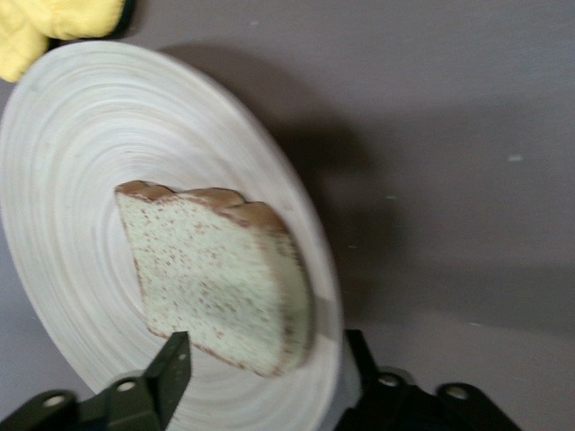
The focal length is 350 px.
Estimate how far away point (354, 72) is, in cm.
17.4
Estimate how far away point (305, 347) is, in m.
0.189
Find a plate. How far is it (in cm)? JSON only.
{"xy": [72, 136], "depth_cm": 24.0}
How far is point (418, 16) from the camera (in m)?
0.155
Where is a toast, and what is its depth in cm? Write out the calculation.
Pixel: (212, 270)
Edges: (199, 189), (245, 369)
Apparent size = √((245 − 199)² + (369 − 189)²) = 186 px
Real size ≈ 11.2 cm
Distance from the camera = focal length × real size / apparent size = 350 × 11.2 / 186 = 21.1 cm
